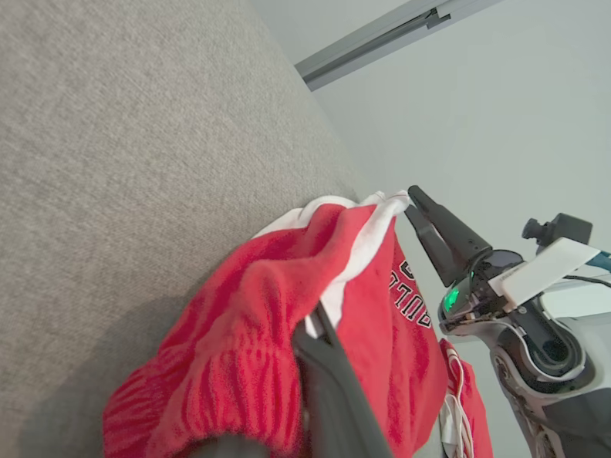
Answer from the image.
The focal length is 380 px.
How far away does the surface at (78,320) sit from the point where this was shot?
About 9.1 cm.
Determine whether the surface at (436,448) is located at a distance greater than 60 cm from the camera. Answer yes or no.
No.
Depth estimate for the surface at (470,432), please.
About 35.0 cm.
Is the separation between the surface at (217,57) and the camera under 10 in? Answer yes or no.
Yes.
